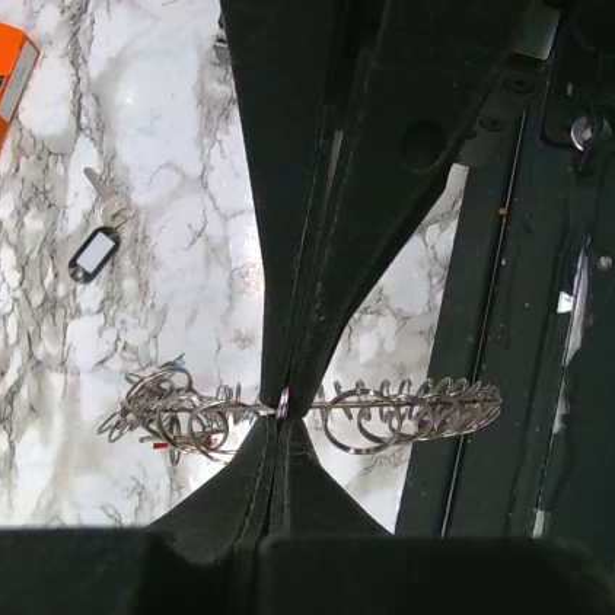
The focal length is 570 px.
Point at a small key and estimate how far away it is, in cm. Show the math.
Pixel: (118, 210)
Edge pixels: (97, 172), (123, 224)
Size in pixels = sqrt((123 - 97)^2 + (224 - 172)^2) = 58 px
True size: about 4.6 cm
Depth = focal length * true size / size in pixels = 570 * 4.6 / 58 = 45.2 cm
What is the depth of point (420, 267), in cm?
43.3
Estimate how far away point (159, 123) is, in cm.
44.2
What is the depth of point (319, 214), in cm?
11.4
